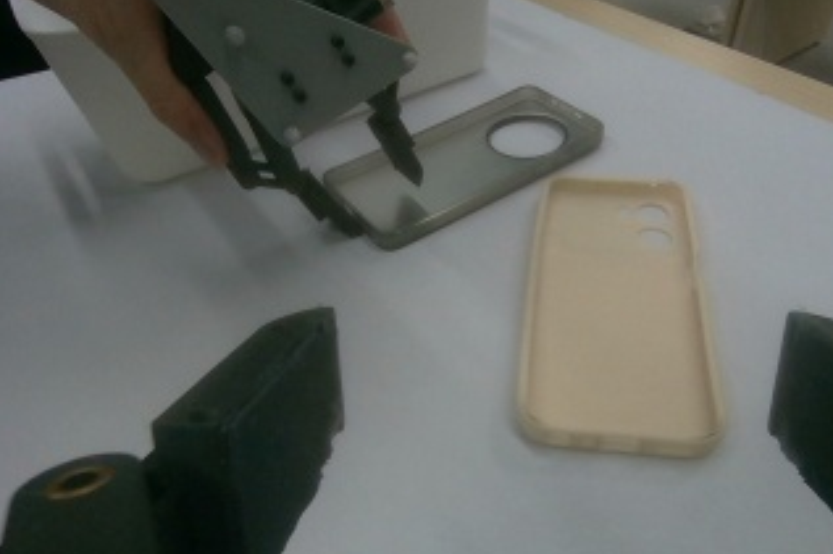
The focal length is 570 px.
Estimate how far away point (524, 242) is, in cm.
30.5
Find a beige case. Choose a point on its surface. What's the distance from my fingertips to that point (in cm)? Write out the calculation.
Where the fingertips would meet: pixel (548, 332), depth ≈ 11.2 cm
Beige case: pixel (618, 311), depth ≈ 26.8 cm
Forward = object depth - fingertip depth = 26.8 - 11.2 = 15.6 cm
Right of the fingertips ≈ 4.5 cm
Down from the fingertips ≈ -0.1 cm
Total distance = √(forward² + right² + down²) = √(15.6² + 4.5² + (-0.1)²) = 16.2 cm
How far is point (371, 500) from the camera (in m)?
0.21
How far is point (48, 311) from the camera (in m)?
0.28
